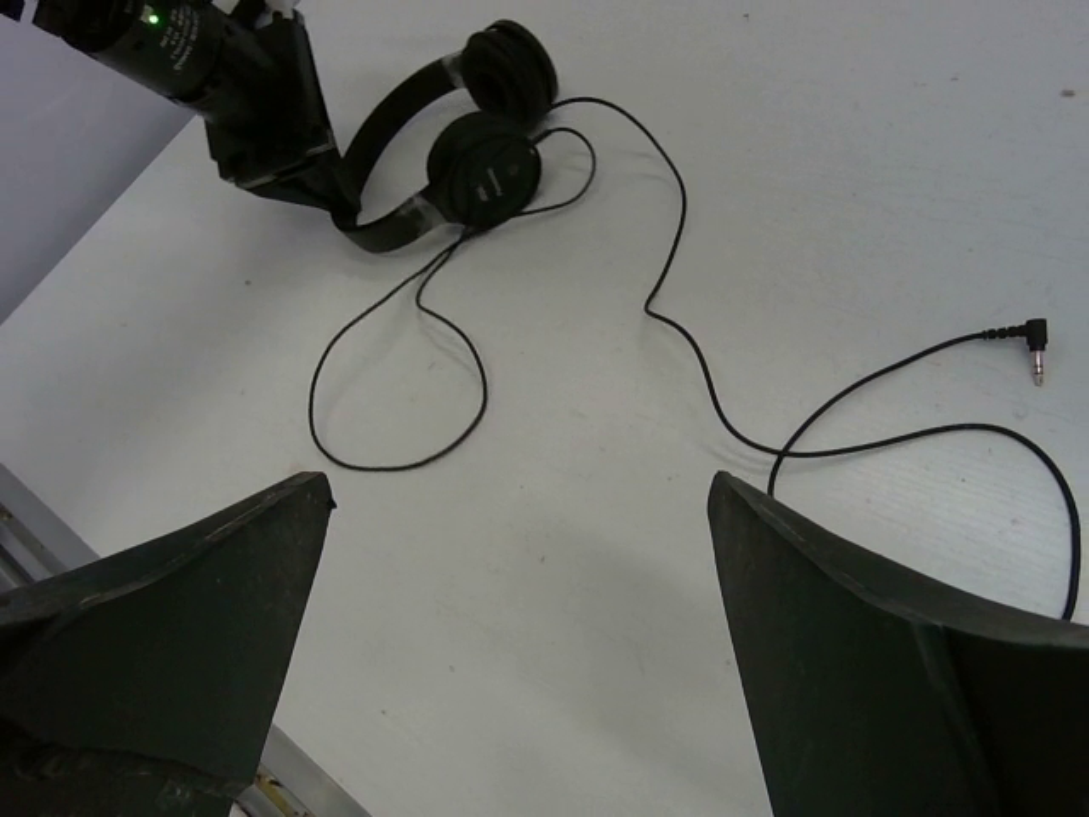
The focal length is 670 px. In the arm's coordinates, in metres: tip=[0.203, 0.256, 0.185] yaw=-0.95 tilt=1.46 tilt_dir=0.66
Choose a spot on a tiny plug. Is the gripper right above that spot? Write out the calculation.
Tiny plug: at (1037, 334)
Going straight down, the gripper lands at: (661, 655)
Error right in the image ≈ 0.176 m
Error up in the image ≈ 0.117 m
Image right, in the arm's axes = (cos(yaw), sin(yaw)) = (cos(-0.95), sin(-0.95)) = (0.582, -0.813)
Image up, in the arm's axes = (-sin(yaw), cos(yaw)) = (0.813, 0.582)
Move = error right × image right + error up × image up = 0.176 × (0.582, -0.813) + 0.117 × (0.813, 0.582) = (0.198, -0.075) m
Goal = tip + move = (0.203, 0.256) + (0.198, -0.075) = (0.401, 0.181) m
Distance to move = √(0.198² + (-0.075)²) = 0.212 m
Lined up (within 0.02 m)? 0.212 ≥ 0.02, so no
